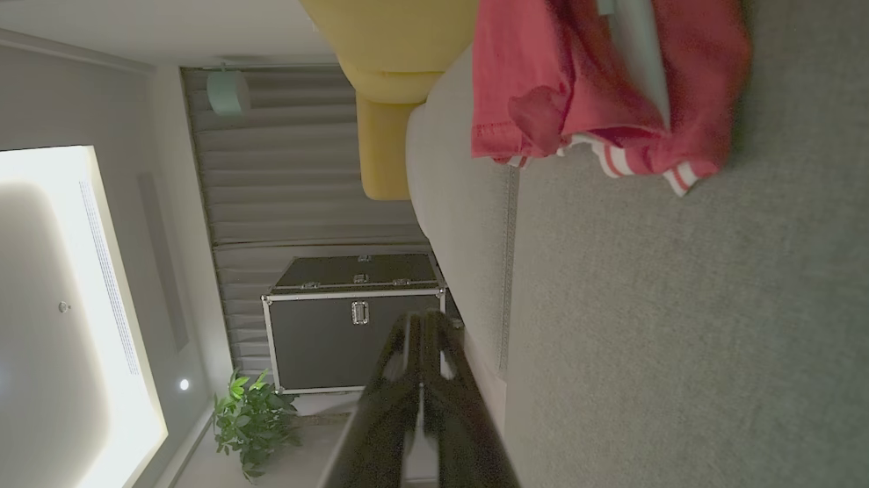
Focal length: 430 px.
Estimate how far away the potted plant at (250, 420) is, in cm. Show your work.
Physical span ≈ 60.8 cm
Edges: (227, 395), (278, 450)
Span in the image = sqrt((278 - 227)^2 + (450 - 395)^2) = 75 px
Depth = focal length * physical span / span in the image = 430 * 60.8 / 75 = 348.6 cm
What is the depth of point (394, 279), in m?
2.98
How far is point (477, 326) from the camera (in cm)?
71.0
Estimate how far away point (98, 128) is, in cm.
271.2
